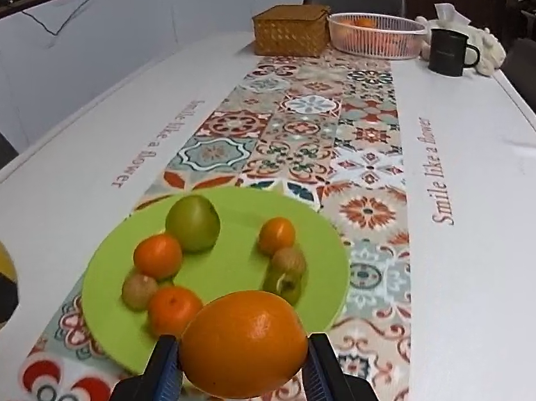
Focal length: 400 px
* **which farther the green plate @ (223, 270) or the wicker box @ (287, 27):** wicker box
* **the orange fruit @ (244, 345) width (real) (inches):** 1.4
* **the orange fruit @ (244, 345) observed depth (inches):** 4.0
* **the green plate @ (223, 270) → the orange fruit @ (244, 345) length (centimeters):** 23.3
